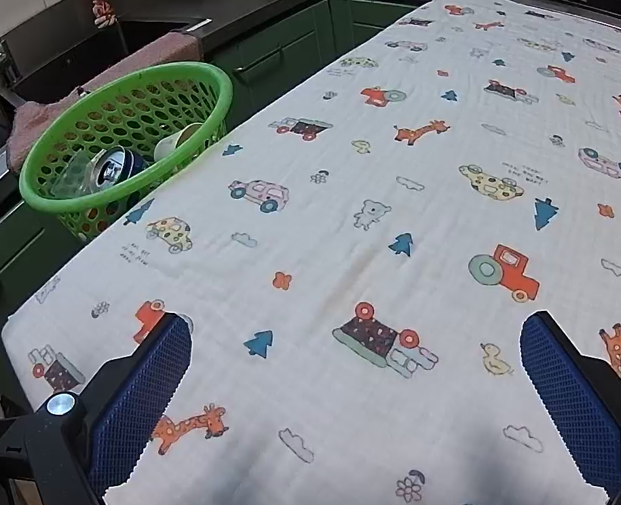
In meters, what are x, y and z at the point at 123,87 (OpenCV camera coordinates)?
(-0.261, -0.215, 0.498)

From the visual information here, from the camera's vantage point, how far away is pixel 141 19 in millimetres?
806

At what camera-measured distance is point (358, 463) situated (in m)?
0.181

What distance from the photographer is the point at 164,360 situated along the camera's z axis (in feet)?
0.320

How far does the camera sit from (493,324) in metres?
0.213

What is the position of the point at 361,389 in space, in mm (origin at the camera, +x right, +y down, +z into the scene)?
(25, 71, 206)

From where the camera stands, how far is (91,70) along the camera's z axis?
848 millimetres

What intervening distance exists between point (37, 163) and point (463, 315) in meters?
0.475

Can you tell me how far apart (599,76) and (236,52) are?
0.612 meters

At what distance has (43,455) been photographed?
57 millimetres

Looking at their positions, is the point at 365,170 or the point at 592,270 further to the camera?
the point at 365,170

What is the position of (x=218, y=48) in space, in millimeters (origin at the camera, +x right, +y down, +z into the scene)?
(-173, -358, 673)

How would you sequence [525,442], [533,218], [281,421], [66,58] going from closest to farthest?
[525,442] → [281,421] → [533,218] → [66,58]

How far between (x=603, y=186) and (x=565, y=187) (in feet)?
0.113

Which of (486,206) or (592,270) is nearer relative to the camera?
(592,270)

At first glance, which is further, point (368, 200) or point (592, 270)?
point (368, 200)

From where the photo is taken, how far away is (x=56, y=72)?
0.782 meters

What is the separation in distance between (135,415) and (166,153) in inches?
18.59

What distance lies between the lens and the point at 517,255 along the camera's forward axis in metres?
0.237

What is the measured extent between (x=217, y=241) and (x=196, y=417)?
0.126m

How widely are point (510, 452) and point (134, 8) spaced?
120.7cm

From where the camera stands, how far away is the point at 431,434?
0.602 ft

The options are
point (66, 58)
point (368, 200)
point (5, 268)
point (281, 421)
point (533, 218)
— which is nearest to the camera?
point (281, 421)
